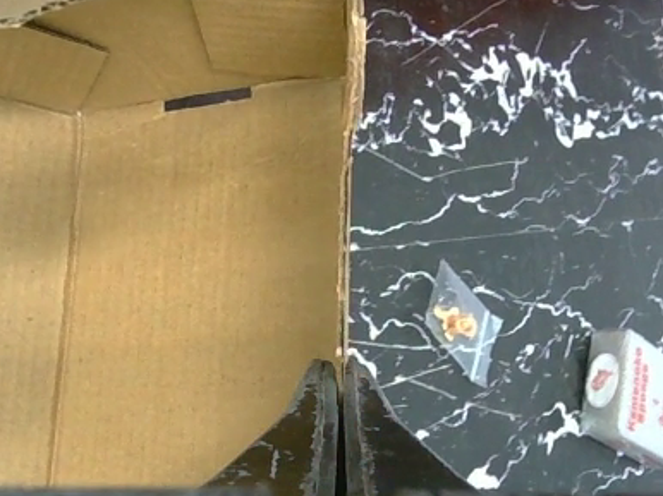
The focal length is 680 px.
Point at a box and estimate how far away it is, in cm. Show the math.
Position in the image: (639, 393)
Opposite edges: (636, 459), (650, 345)
Size in pixels = √((650 - 636)² + (459 - 345)²) = 115 px
Actual size ≈ 7.5 cm
Depth = focal length × actual size / size in pixels = 680 × 7.5 / 115 = 44.3 cm
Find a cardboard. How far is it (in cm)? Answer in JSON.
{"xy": [66, 278], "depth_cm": 20.3}
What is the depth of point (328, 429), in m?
0.104
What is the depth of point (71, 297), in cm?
20.3
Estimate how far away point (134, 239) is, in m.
0.201
